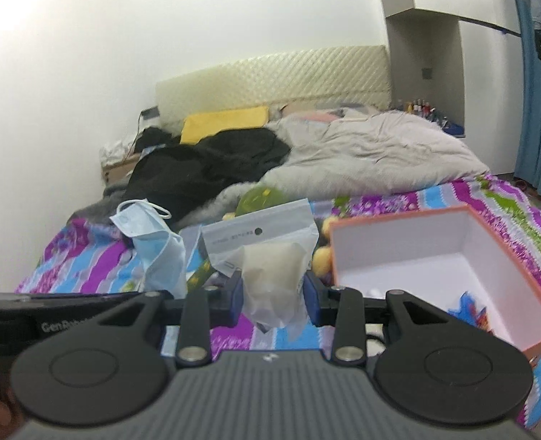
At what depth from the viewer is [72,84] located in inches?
52.88

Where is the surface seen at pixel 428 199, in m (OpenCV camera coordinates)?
(0.449, -0.055, 0.667)

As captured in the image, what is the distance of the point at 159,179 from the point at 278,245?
26.88 inches

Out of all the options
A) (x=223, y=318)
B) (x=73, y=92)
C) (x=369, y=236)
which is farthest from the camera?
(x=73, y=92)

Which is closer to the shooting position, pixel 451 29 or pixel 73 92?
pixel 451 29

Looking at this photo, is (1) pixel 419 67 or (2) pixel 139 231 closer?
(2) pixel 139 231

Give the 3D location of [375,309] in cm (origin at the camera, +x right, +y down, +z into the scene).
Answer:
(3.6, 3.1, 8.4)

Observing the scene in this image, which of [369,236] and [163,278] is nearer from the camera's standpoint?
[163,278]

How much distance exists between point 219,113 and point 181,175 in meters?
1.269

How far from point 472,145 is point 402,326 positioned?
2.130 metres

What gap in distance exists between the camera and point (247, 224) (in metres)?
0.172

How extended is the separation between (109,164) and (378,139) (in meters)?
1.830

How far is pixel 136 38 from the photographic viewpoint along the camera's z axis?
1.615m

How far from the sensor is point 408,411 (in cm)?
3.6

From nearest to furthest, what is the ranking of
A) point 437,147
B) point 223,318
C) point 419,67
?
point 223,318
point 437,147
point 419,67

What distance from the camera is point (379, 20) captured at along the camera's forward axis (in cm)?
150.4

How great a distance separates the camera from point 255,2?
1500 millimetres

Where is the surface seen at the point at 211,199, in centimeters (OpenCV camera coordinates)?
(-17.4, -6.0, 77.0)

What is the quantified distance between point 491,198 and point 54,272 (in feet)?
4.631

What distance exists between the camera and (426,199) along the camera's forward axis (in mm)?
667

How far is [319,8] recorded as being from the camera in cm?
149.9

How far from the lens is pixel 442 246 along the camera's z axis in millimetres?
483

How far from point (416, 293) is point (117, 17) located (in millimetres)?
2642
